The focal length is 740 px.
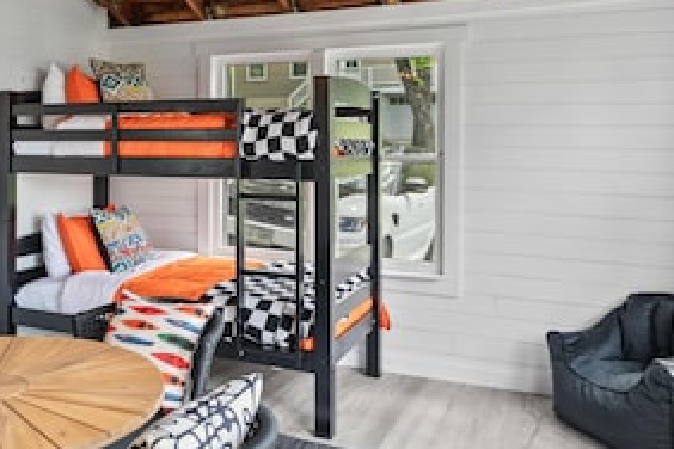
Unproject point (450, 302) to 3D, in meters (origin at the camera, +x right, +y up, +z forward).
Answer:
(0.63, -0.44, 4.75)

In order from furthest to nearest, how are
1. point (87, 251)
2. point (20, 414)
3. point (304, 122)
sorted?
point (87, 251) > point (304, 122) > point (20, 414)

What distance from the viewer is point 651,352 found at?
13.9 feet

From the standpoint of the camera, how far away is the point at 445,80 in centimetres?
461

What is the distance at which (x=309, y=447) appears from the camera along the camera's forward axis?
3641 mm

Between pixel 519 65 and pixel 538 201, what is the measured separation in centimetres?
78

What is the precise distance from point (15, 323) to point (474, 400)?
263 centimetres

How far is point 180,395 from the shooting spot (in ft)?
8.38

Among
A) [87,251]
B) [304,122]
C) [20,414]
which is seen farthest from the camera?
[87,251]

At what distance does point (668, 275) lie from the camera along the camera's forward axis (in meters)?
4.37

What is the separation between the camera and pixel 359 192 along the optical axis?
477 centimetres

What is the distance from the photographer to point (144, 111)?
385cm

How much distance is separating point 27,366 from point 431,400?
8.84ft

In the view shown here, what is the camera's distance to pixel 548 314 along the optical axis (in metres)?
4.57

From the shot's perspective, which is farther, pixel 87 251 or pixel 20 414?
pixel 87 251

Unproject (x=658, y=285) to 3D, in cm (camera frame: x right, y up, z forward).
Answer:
(161, -28, 438)

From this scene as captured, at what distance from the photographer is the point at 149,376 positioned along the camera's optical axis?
7.12ft

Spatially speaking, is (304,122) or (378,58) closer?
(304,122)

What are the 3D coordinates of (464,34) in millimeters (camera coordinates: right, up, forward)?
(728, 1139, 4559)

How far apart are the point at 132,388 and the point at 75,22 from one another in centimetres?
357

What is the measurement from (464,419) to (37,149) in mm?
2745

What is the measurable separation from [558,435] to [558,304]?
31.7 inches
